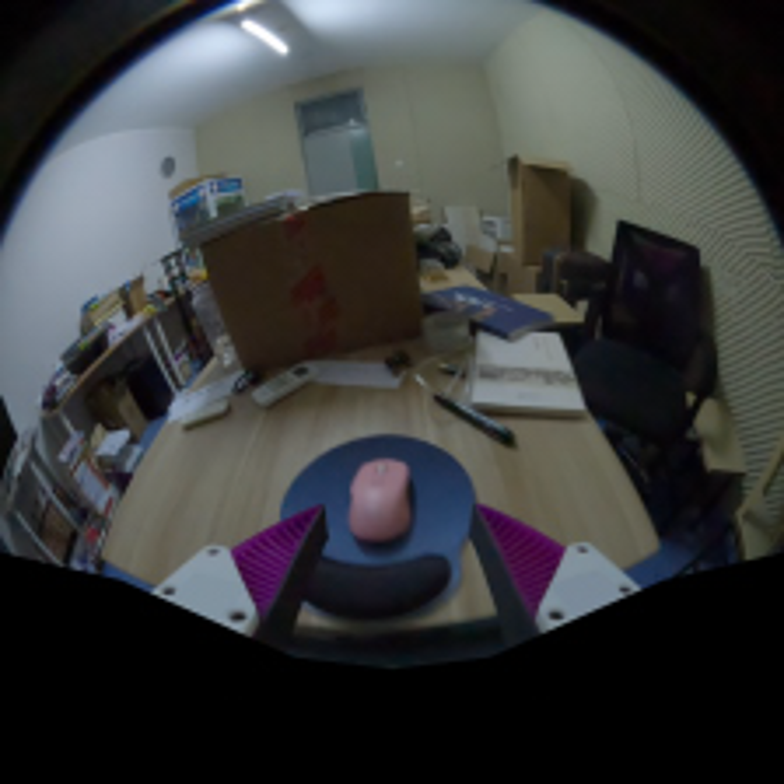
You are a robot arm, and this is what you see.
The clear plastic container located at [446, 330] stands five centimetres high.
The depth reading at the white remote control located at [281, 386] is fifty-five centimetres.
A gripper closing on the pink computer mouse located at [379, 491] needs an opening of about six centimetres.
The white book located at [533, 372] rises two centimetres from the tabletop.
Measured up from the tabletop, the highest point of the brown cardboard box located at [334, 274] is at twenty-nine centimetres.
